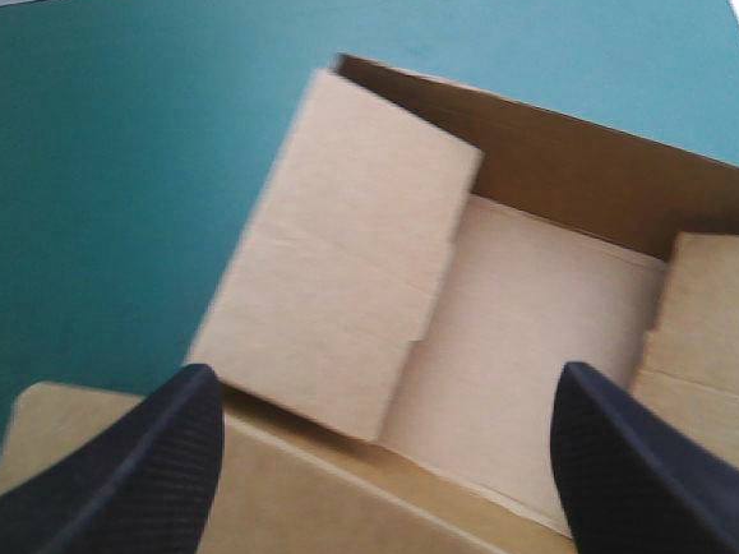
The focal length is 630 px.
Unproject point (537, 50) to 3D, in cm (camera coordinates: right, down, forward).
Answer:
(12.7, -17.1, 46.8)

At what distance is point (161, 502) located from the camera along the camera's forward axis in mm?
95

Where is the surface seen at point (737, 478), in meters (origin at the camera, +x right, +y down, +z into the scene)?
(0.047, 0.025, 0.082)

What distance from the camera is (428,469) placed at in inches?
14.93

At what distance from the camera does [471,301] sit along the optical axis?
1.343ft

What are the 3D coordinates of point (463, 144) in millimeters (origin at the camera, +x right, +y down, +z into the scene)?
(53, -74, 350)

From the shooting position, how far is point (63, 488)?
0.080m

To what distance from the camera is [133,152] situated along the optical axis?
0.474m

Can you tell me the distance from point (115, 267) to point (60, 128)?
0.428 feet

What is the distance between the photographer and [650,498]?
8.4cm

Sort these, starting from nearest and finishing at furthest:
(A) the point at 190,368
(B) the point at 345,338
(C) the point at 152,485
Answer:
(C) the point at 152,485 < (A) the point at 190,368 < (B) the point at 345,338

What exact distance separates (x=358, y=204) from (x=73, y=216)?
0.257 metres

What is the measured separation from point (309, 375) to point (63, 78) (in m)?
0.364

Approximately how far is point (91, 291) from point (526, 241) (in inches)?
11.83

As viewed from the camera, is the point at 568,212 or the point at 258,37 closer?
the point at 568,212

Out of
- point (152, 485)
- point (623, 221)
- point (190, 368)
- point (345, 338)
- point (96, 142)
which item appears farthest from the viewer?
point (96, 142)

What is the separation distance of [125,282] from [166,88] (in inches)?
6.22

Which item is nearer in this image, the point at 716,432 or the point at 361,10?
the point at 716,432

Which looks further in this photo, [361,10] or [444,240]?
[361,10]

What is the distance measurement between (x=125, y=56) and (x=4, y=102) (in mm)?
101

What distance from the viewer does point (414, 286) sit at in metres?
0.318

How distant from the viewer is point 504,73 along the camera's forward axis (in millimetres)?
463

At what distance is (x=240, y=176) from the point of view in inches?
18.02
